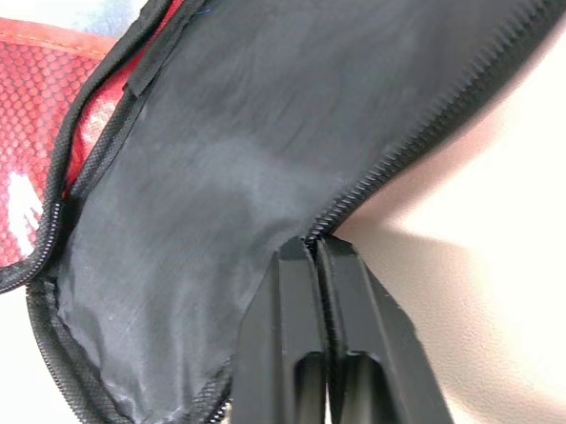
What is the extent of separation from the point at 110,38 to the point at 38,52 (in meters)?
0.030

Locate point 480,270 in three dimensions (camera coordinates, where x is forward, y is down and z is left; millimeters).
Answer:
(93, 14, -49)

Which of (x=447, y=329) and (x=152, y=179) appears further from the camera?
(x=152, y=179)

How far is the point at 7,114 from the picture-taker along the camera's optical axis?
0.159 metres

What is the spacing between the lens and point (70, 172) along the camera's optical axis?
0.506ft

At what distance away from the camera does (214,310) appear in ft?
0.337

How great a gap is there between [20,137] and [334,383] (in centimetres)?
16.6

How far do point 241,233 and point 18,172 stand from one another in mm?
114

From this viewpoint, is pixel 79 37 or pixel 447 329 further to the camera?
pixel 79 37

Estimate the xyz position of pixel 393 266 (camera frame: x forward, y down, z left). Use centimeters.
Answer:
(10.0, 1.4, -2.9)

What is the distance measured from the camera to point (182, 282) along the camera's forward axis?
113mm

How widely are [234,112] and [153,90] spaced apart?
46 mm

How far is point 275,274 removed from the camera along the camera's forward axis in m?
0.074

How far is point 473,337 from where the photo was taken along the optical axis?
0.091 meters

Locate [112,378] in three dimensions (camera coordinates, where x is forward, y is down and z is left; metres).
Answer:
(0.117, 0.054, 0.055)

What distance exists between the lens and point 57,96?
15.7 cm

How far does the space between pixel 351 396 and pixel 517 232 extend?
0.199 ft

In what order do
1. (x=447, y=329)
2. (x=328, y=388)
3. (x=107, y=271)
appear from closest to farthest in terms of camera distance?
(x=328, y=388) → (x=447, y=329) → (x=107, y=271)

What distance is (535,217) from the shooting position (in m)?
0.092

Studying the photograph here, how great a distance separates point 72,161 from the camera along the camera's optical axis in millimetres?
155

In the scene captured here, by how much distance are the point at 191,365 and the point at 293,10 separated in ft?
0.365

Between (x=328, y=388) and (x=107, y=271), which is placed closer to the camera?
(x=328, y=388)

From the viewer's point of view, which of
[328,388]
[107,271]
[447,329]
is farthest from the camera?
[107,271]
